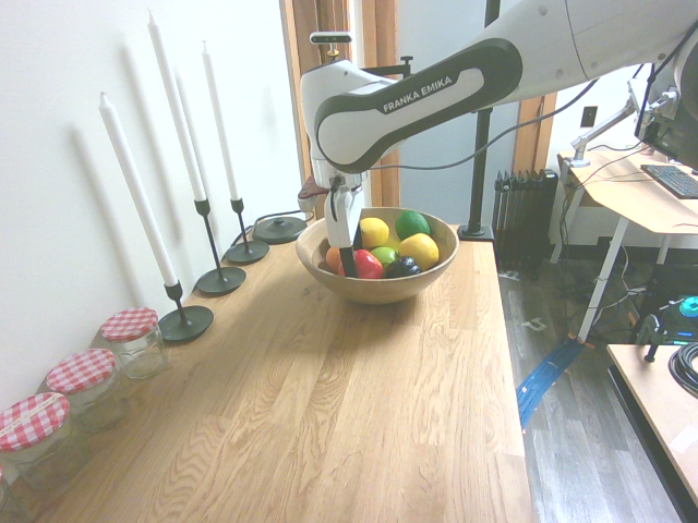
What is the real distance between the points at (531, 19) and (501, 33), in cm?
3.1
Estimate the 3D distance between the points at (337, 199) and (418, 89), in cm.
21.4
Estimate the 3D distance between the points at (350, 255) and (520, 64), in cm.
37.6
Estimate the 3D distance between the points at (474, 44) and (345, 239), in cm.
31.0
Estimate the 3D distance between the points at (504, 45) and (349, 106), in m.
0.175
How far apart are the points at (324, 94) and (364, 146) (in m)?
0.140
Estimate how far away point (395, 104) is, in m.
0.483
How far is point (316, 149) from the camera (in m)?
0.653
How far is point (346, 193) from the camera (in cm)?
65.0
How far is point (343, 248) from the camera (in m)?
0.703
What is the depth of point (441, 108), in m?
0.469
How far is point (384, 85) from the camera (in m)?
0.570
